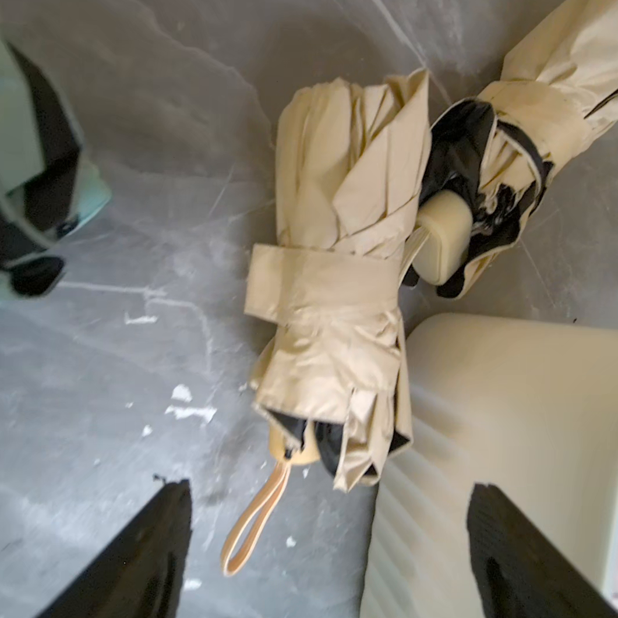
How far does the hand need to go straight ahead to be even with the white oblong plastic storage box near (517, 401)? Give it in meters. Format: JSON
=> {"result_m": 0.067}
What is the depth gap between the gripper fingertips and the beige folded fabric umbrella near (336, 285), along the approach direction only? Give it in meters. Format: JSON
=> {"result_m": 0.083}
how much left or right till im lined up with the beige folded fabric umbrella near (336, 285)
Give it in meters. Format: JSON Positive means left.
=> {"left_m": -0.006}
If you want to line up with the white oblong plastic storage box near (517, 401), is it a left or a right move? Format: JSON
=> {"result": "right"}
